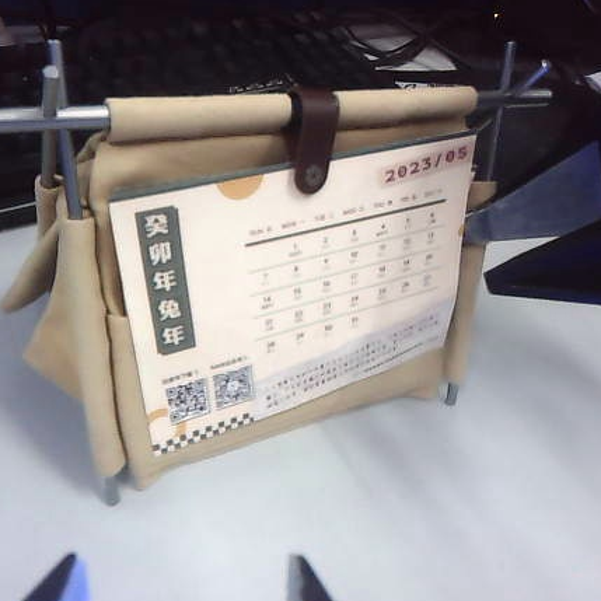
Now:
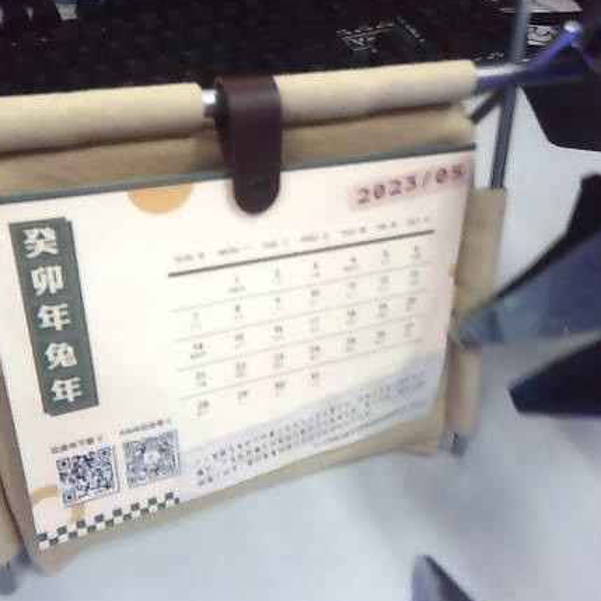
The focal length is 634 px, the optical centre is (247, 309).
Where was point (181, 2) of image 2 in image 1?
[75, 57]
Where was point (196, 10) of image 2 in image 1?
[91, 65]
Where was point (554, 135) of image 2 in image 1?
hidden
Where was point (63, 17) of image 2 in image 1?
out of view
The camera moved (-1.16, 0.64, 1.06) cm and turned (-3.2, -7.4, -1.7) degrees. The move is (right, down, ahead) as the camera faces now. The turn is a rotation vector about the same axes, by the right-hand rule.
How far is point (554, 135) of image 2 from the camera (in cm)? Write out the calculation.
In image 1: hidden, so can't triangulate
Depth ≈ 45.9 cm
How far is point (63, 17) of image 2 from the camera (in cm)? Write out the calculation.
In image 1: out of view, so can't triangulate
Depth ≈ 41.5 cm
